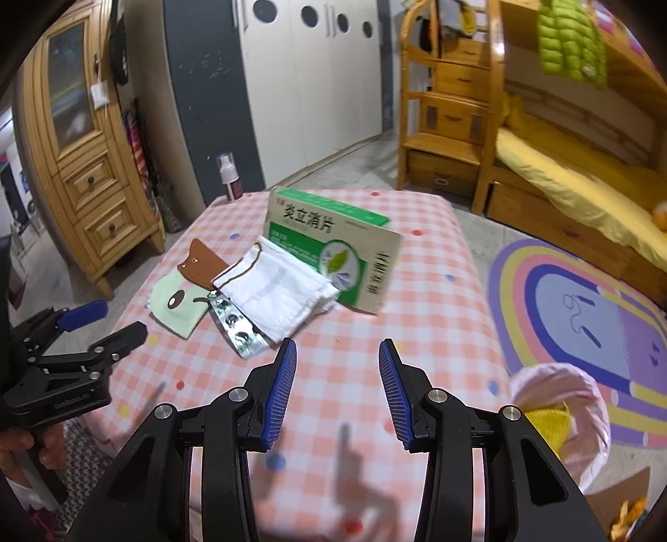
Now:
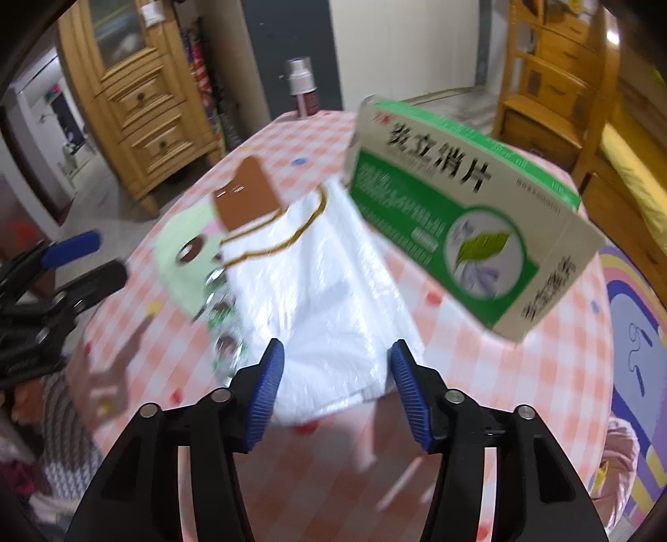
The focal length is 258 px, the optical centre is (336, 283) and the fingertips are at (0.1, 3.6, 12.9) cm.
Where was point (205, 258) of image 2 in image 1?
[188, 301]
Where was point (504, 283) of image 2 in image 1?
[352, 278]
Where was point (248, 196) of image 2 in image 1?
[205, 263]
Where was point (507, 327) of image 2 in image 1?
[366, 302]
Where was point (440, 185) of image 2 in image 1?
[311, 234]
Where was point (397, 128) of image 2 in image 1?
[288, 207]
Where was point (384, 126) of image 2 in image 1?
[282, 207]
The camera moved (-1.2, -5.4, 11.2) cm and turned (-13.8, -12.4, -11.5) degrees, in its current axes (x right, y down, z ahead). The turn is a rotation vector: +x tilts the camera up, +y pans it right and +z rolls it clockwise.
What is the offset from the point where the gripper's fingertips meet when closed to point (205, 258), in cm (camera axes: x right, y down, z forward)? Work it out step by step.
Match in image 1: (188, 301)
Lens distortion: too large to triangulate
Depth ≈ 16.7 cm
Right of the camera ≈ -9.4 cm
Down from the camera ≈ -1.8 cm
From the fingertips = (right, down, depth) − fingertips = (-9.4, -1.8, 16.7) − (0.1, 3.6, 12.9) = (-9.5, -5.4, 3.8) cm
If I closed now, would that point be between the fingertips? no
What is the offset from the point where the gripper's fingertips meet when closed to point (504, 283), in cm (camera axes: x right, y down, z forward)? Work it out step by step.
Match in image 1: (352, 278)
Lens distortion: too large to triangulate
Depth ≈ 11.1 cm
Right of the camera ≈ 8.6 cm
Down from the camera ≈ 0.0 cm
From the fingertips = (right, down, depth) − fingertips = (8.6, 0.0, 11.1) − (0.1, 3.6, 12.9) = (8.5, -3.6, -1.8) cm
If I closed now, would that point be between the fingertips? no
